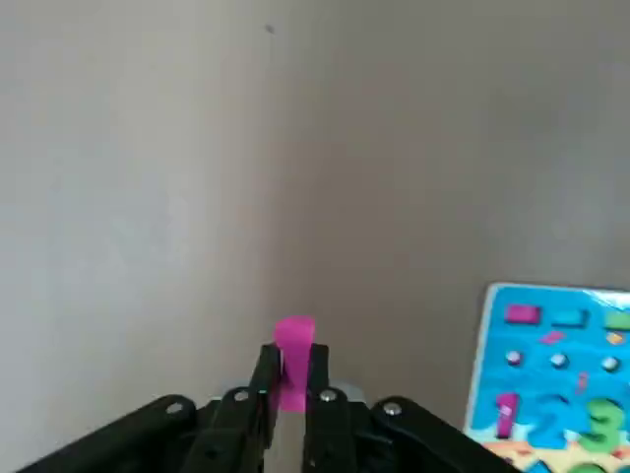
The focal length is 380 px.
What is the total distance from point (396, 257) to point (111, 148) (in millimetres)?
199

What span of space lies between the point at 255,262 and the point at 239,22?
150mm

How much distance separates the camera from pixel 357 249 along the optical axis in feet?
0.843

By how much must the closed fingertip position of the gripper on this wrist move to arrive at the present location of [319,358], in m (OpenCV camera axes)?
(0.009, -0.010, -0.021)

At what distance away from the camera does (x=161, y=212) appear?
0.826ft

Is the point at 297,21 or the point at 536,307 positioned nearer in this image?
the point at 297,21

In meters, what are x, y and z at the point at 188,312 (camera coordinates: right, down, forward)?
(-0.089, 0.049, 0.264)

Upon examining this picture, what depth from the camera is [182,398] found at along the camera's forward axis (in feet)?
0.356

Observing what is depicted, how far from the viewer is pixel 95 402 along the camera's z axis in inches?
10.87

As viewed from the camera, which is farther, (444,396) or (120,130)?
(444,396)

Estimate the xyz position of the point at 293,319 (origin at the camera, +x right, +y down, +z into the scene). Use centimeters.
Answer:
(-0.9, 3.2, 15.7)

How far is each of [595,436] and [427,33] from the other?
30.4 centimetres

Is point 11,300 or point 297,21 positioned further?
point 11,300

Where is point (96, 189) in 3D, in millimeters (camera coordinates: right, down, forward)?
(-144, -34, 249)

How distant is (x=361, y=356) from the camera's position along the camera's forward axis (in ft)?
0.888

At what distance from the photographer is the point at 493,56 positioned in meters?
0.235

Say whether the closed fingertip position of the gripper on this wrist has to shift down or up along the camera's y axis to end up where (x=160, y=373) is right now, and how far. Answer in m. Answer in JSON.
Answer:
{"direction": "down", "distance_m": 0.044}

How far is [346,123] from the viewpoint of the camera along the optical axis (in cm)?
24.2

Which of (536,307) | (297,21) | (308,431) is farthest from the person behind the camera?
(536,307)

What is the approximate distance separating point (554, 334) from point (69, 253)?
1.109 ft

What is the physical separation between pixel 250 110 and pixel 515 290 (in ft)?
0.694

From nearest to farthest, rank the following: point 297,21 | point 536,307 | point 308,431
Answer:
point 308,431, point 297,21, point 536,307

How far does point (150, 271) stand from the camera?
10.19 inches

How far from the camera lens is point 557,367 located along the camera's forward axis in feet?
0.878

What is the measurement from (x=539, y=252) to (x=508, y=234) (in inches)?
1.04

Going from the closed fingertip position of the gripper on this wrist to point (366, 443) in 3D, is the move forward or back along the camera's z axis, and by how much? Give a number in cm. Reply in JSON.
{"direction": "back", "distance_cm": 5.6}

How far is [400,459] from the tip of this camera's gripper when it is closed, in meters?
0.065
